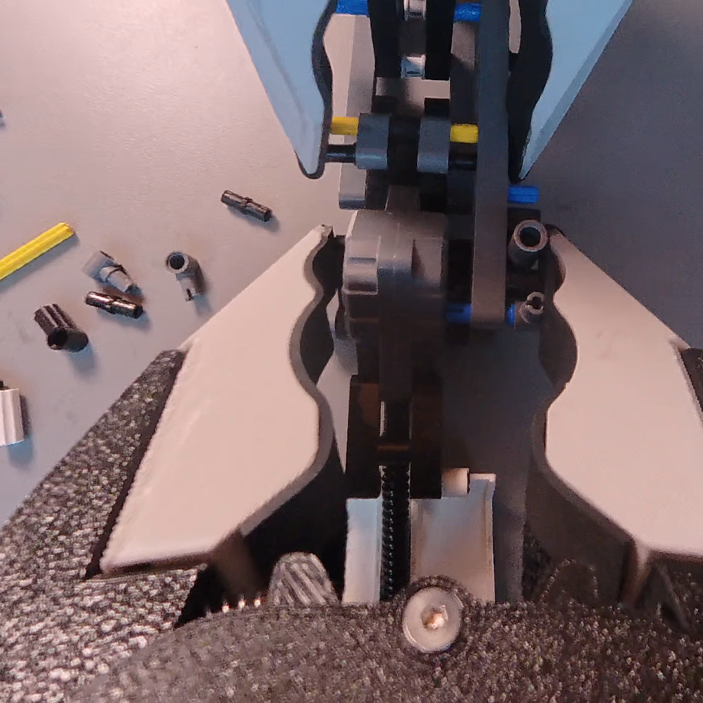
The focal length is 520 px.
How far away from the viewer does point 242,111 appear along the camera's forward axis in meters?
0.182

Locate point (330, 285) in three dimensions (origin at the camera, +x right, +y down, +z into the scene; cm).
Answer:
(-0.3, -1.7, 12.7)

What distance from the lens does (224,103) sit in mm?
183

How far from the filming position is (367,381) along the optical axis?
14.1 centimetres

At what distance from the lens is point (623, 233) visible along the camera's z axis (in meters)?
0.158

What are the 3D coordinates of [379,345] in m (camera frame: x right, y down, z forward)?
(0.008, -0.003, 0.128)

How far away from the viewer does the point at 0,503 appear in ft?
0.613

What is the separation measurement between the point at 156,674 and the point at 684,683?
4.9 cm

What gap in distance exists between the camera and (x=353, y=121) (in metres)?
0.130

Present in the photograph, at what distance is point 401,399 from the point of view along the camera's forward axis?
0.450 feet

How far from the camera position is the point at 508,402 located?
0.162 metres

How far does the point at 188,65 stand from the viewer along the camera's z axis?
18.6cm

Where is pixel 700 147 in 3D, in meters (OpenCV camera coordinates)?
(0.121, -0.071, 0.154)
